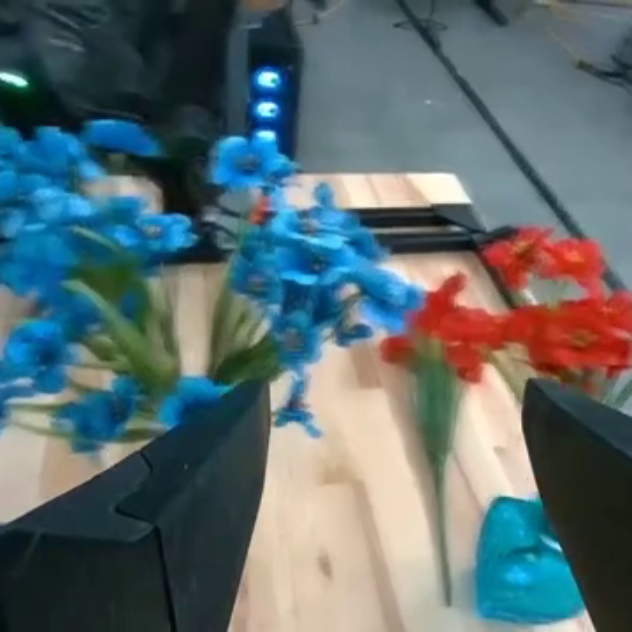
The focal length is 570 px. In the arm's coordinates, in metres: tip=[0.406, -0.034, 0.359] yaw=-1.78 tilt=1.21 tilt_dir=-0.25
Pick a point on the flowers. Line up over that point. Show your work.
Flowers: pixel (323, 264)
Where the gripper would land: below the picture
Gap right in the picture ~ -0.019 m
Gap up in the picture ~ 0.136 m
Picture right, in the arm's axes = (cos(yaw), sin(yaw)) = (cos(-1.78), sin(-1.78)) = (-0.208, -0.978)
Picture up, in the arm's axes = (-sin(yaw), cos(yaw)) = (0.978, -0.208)
Move = gap right * picture right + gap up * picture up = -0.019 * (-0.208, -0.978) + 0.136 * (0.978, -0.208) = (0.137, -0.010) m
Goal = tip + move = (0.406, -0.034) + (0.137, -0.010) = (0.543, -0.044) m
Distance to move = sqrt(0.137**2 + (-0.010)**2) = 0.137 m
Lined up to begin with (within 0.02 m)? 0.137 >= 0.02, so no
